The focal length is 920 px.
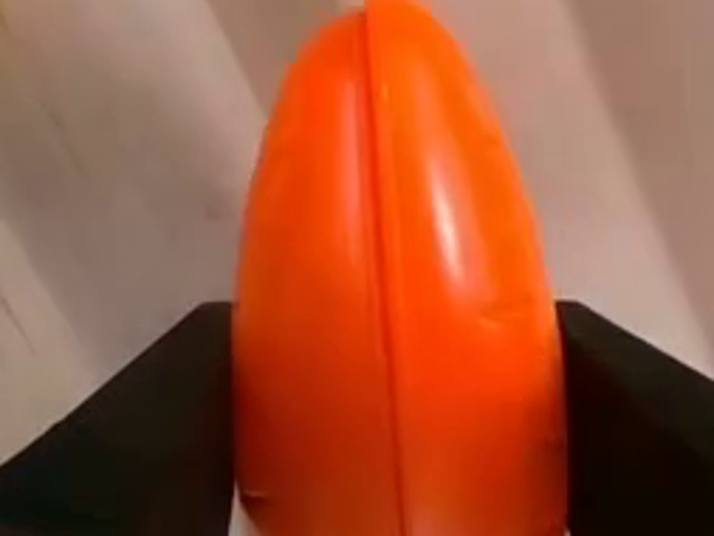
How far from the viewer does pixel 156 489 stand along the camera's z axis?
0.07m

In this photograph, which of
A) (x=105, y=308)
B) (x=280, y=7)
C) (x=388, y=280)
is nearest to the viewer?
(x=388, y=280)

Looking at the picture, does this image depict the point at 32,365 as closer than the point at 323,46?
No

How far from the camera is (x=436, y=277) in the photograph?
0.275 ft

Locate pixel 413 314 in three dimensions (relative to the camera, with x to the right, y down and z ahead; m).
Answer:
(0.005, 0.004, 0.084)

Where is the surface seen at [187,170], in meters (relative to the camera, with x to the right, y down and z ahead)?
(-0.025, -0.014, 0.132)

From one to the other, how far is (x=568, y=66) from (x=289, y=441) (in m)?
0.07

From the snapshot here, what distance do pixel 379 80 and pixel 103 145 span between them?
60 mm

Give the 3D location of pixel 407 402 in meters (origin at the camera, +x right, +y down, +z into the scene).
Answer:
(0.004, 0.012, 0.085)

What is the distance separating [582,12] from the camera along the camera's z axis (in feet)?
0.40

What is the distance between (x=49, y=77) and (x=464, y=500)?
0.08 m

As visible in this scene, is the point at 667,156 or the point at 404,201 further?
the point at 667,156

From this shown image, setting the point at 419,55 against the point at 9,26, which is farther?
the point at 9,26

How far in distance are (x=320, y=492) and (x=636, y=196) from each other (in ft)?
0.23

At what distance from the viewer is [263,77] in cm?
12.6

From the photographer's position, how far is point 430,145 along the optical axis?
0.09m

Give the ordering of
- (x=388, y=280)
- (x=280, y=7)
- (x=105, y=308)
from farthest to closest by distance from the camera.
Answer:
(x=105, y=308) > (x=280, y=7) > (x=388, y=280)

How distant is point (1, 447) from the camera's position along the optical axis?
15.5 centimetres

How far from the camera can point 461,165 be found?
0.282 ft

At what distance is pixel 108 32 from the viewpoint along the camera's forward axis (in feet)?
0.41

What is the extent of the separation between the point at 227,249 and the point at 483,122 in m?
0.06

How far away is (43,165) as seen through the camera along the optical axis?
133 millimetres

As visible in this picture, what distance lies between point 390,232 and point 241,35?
0.173ft
